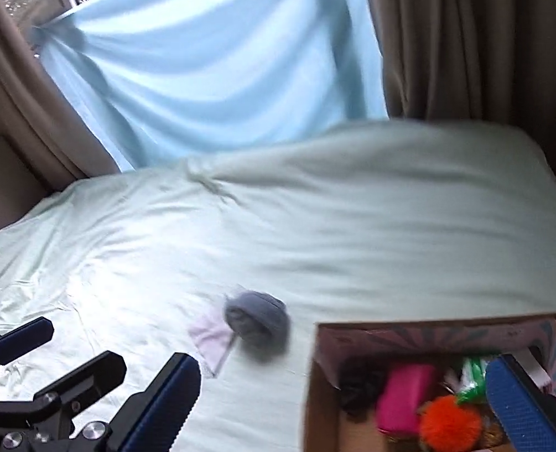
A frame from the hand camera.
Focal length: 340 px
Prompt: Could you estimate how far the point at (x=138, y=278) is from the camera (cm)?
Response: 73.0 cm

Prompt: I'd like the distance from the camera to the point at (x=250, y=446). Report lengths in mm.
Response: 408 mm

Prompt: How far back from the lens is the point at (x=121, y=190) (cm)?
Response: 103.7 cm

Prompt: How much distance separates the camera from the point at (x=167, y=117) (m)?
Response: 1.156 m

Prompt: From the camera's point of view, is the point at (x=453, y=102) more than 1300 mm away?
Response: no

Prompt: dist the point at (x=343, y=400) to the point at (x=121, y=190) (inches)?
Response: 37.3 in

